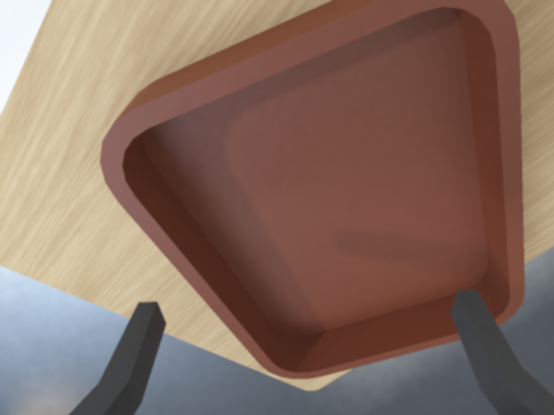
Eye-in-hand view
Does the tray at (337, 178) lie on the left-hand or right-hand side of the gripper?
right
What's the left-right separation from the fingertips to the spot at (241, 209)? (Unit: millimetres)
left by 29 mm
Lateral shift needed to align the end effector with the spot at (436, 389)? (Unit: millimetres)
right by 104 mm
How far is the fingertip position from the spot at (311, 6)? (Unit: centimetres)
10.1 cm
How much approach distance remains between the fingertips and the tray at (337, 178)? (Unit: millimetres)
56 mm
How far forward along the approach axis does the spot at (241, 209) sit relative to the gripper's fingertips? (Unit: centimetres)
5.4 cm
